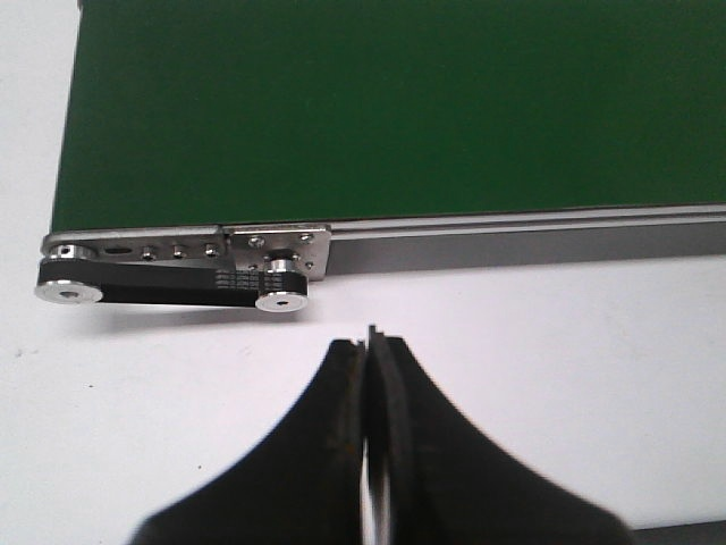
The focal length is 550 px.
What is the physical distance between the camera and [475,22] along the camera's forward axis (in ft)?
1.111

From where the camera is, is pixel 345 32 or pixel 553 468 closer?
pixel 553 468

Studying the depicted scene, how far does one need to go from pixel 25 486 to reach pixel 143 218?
0.475ft

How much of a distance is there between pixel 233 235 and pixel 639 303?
25.2cm

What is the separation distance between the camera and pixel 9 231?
32.9 cm

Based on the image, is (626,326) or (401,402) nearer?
(401,402)

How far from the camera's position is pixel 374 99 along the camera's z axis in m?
0.309

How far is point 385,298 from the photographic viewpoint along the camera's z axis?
33.5 cm

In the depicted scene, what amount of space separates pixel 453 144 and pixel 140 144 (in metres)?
0.163

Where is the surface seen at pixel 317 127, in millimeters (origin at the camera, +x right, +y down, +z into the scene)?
(-25, -64, 298)

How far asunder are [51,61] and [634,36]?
38.1 cm

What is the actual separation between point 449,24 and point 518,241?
0.448 feet

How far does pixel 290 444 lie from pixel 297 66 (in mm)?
270

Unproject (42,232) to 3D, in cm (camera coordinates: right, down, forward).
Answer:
(-18.9, -0.9, 33.0)

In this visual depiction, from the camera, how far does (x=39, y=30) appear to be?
0.391 meters

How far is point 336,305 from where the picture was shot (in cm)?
32.9

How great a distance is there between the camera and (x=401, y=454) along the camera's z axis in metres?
0.076

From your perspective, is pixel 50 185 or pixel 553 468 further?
pixel 50 185

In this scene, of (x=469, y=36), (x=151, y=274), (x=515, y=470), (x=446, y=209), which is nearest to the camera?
(x=515, y=470)

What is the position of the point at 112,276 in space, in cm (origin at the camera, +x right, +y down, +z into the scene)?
(-11.5, 1.3, 25.6)

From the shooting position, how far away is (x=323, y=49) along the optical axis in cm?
31.9

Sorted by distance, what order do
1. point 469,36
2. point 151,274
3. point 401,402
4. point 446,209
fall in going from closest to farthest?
point 401,402, point 151,274, point 446,209, point 469,36

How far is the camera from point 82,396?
11.58 inches
